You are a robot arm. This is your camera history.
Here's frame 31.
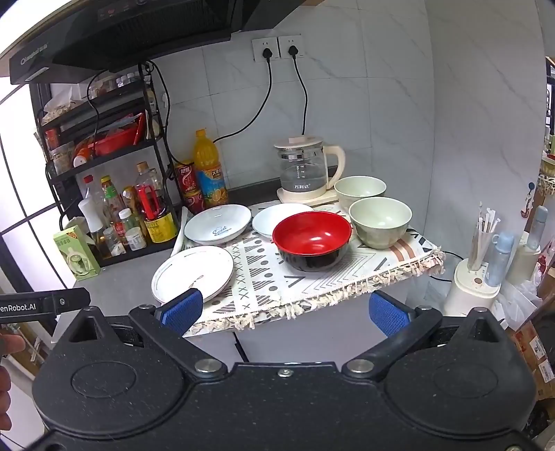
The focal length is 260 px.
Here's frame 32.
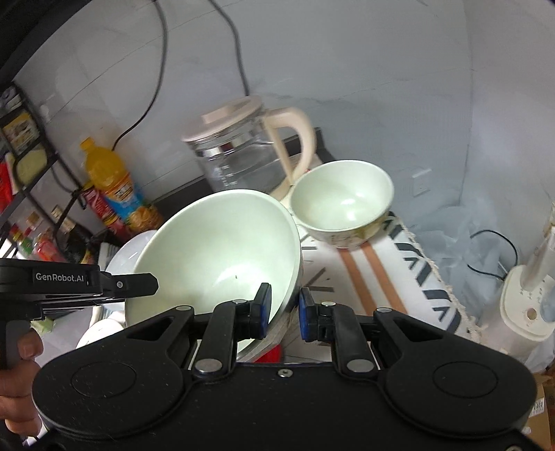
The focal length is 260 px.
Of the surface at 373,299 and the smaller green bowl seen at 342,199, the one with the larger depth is the smaller green bowl seen at 342,199.
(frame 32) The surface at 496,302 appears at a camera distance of 0.47 metres.
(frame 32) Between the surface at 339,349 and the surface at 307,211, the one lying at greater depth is the surface at 307,211.
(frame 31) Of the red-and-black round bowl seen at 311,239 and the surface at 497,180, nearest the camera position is the red-and-black round bowl seen at 311,239.
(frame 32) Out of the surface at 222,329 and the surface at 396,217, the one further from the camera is the surface at 396,217.
